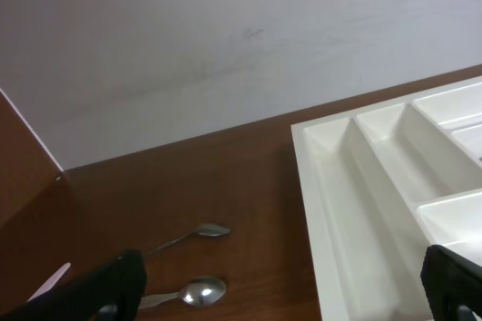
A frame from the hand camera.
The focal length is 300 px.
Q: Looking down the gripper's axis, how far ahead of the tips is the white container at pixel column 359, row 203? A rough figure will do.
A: 9 inches
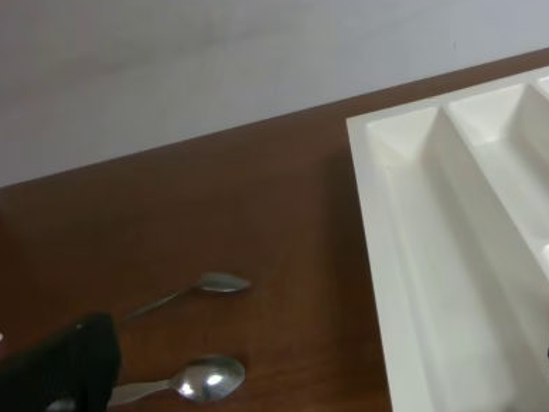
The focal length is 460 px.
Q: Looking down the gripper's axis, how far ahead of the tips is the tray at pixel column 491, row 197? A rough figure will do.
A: 8 inches
